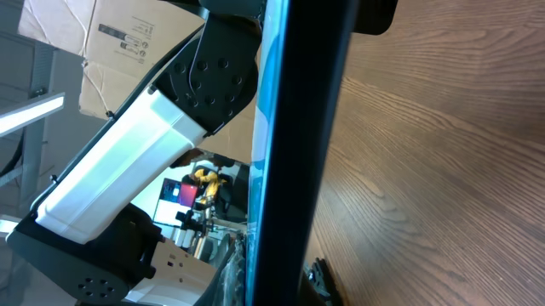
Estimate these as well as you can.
Q: Which is closer to the camera if you compare the spot at <101, 148> and the spot at <65, 66>?
A: the spot at <101, 148>
Q: Camera-wise, the spot at <363, 134> or the spot at <186, 223>, which is closer?
A: the spot at <363, 134>
Q: Checking: how far is the spot at <156, 34> from the spot at <37, 223>? Report lengths in meters.
A: 0.640 metres
Q: What's the depth of the spot at <156, 34> in this frame? Report lengths in meters.
A: 0.754 metres
Q: From the camera, how far is the spot at <37, 223>? Report lengths in meters.
A: 0.255 metres
Q: At what distance from the camera does the spot at <446, 123> appear? Report lengths in meters.
A: 0.403 metres
Q: how far apart the spot at <363, 134> and the spot at <446, 123>
Report lengths in meters.
A: 0.205 metres
